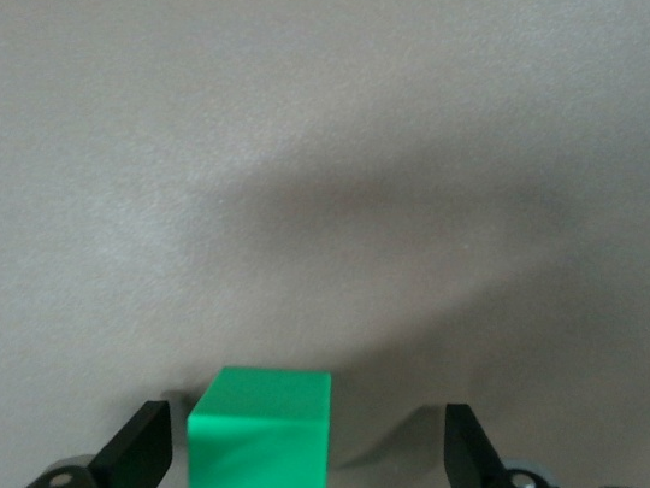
- More than 12 in between the camera and the spot at pixel <384, 51>?
- No.
- Compare the depth of the spot at pixel <34, 286> and the green cube. Which is farther? If something is missing from the image, reply None.
- The spot at pixel <34, 286>.
